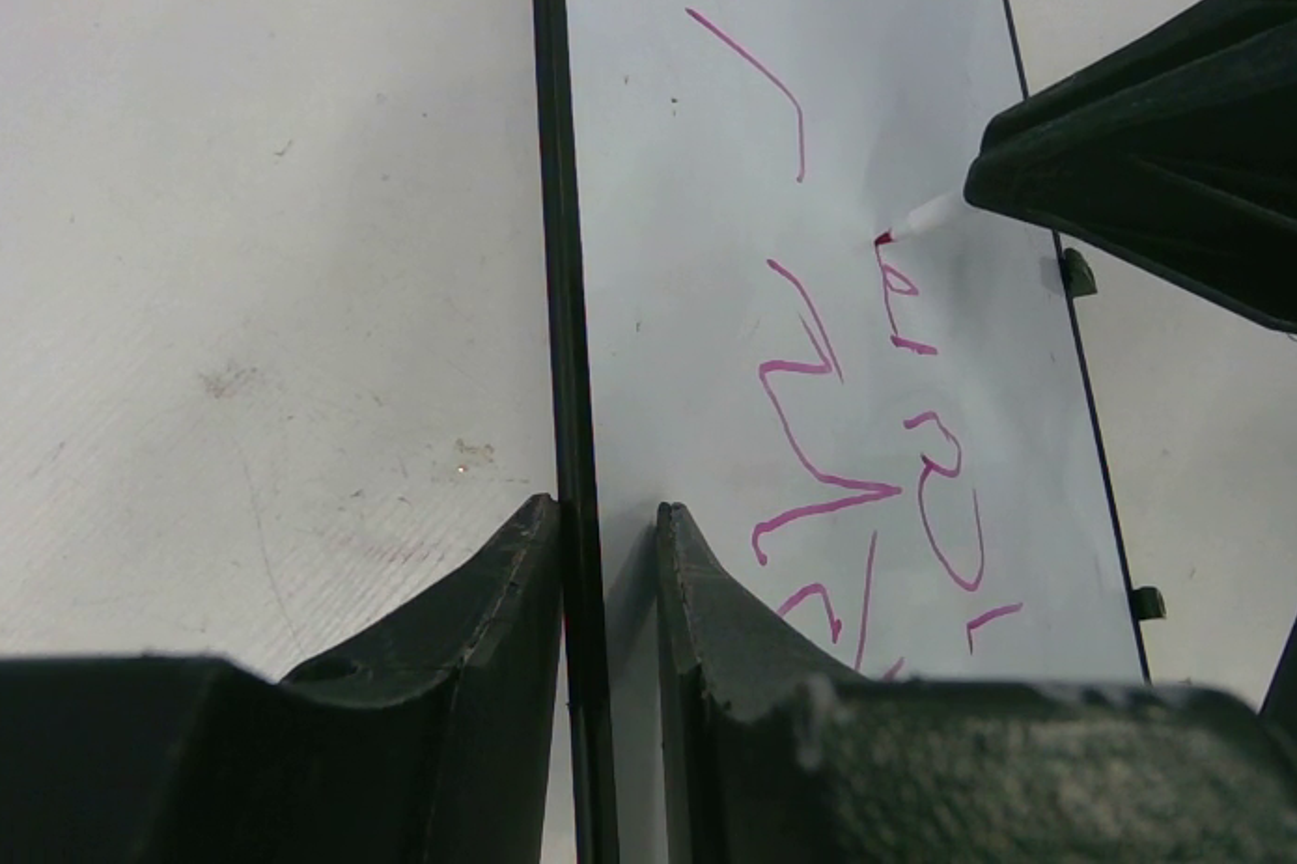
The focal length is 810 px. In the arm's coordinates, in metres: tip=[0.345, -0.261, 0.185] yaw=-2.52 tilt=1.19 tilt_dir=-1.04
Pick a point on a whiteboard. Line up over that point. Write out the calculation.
Whiteboard: at (840, 398)
Going straight down, the gripper lands at: (607, 518)
Gap right in the picture ≈ 0.063 m
Gap up in the picture ≈ 0.038 m
Picture right, in the arm's axes = (cos(yaw), sin(yaw)) = (cos(-2.52), sin(-2.52)) = (-0.813, -0.582)
Picture up, in the arm's axes = (-sin(yaw), cos(yaw)) = (0.582, -0.813)
Move = gap right * picture right + gap up * picture up = 0.063 * (-0.813, -0.582) + 0.038 * (0.582, -0.813) = (-0.029, -0.068) m
New position = tip + move = (0.345, -0.261) + (-0.029, -0.068) = (0.316, -0.329) m
Distance to move = sqrt((-0.029)^2 + (-0.068)^2) = 0.074 m
Lined up to begin with (within 0.02 m)? 0.074 >= 0.02, so no
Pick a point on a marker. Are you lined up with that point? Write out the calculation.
Marker: at (945, 209)
Going straight down, the gripper lands at: (607, 518)
Gap right in the picture ≈ 0.125 m
Gap up in the picture ≈ 0.121 m
Picture right, in the arm's axes = (cos(yaw), sin(yaw)) = (cos(-2.52), sin(-2.52)) = (-0.813, -0.582)
Picture up, in the arm's axes = (-sin(yaw), cos(yaw)) = (0.582, -0.813)
Move = gap right * picture right + gap up * picture up = 0.125 * (-0.813, -0.582) + 0.121 * (0.582, -0.813) = (-0.031, -0.171) m
New position = tip + move = (0.345, -0.261) + (-0.031, -0.171) = (0.314, -0.432) m
Distance to move = sqrt((-0.031)^2 + (-0.171)^2) = 0.174 m
Lined up (within 0.02 m)? 0.174 >= 0.02, so no
